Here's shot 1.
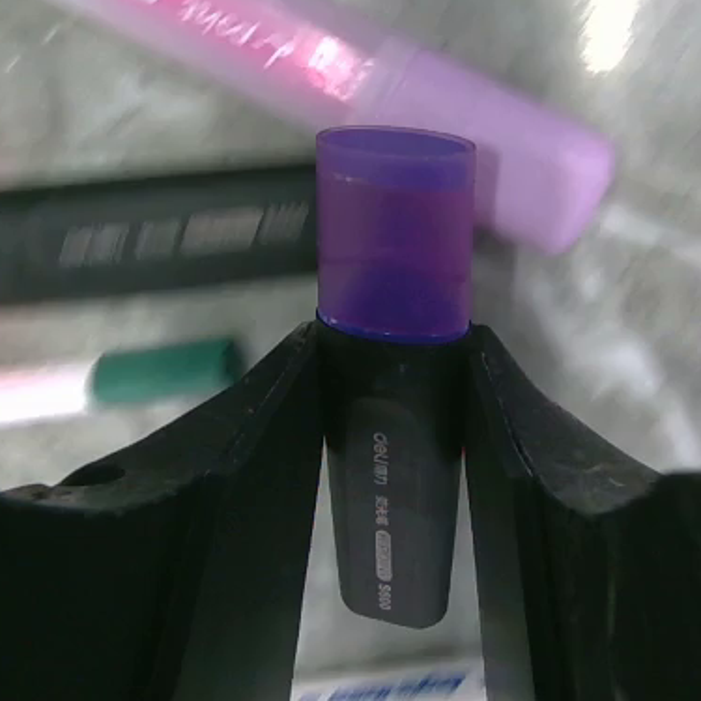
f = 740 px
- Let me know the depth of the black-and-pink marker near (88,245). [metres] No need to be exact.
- about 0.14 m
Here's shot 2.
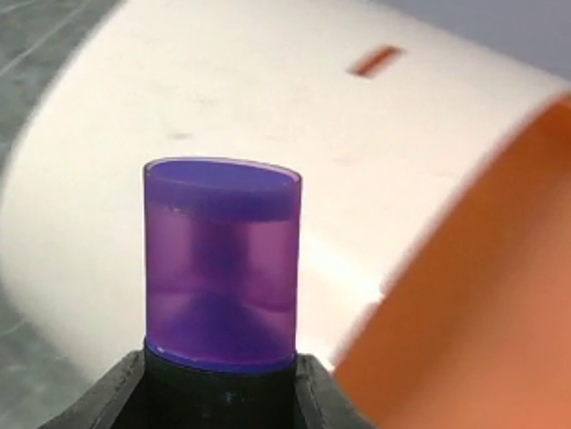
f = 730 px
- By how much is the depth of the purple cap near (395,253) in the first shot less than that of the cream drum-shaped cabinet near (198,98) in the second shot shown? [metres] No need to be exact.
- 0.15 m
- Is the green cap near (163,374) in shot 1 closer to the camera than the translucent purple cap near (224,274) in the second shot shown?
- no
